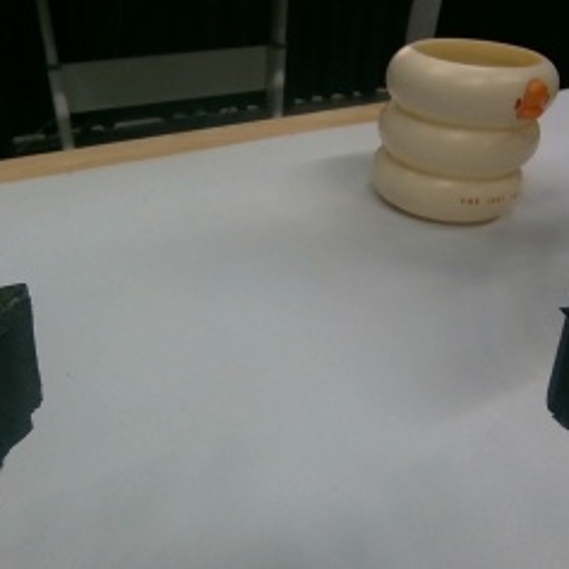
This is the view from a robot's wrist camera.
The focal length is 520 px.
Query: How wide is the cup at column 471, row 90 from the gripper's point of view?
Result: It measures about 9.9 cm.
